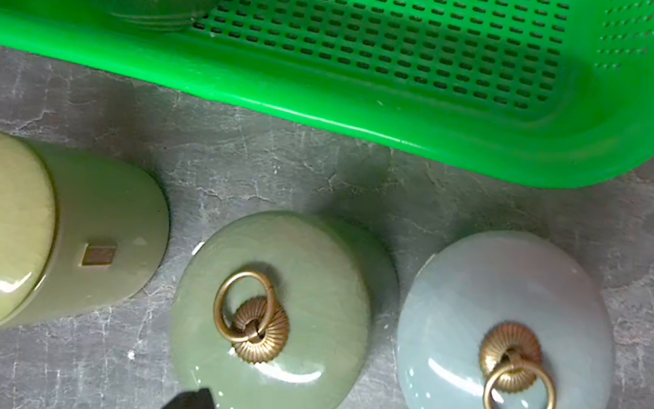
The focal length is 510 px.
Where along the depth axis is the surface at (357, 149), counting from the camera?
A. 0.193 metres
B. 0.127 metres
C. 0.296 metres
C

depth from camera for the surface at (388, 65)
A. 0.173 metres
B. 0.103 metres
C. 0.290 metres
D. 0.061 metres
C

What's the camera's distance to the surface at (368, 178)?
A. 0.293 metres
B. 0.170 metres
A

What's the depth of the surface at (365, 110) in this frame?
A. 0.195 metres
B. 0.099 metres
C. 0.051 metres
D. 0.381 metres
A

